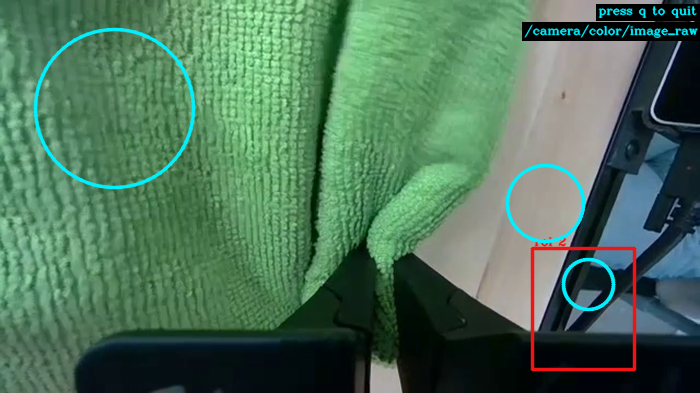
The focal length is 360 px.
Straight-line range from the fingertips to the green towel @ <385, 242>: 12 mm.
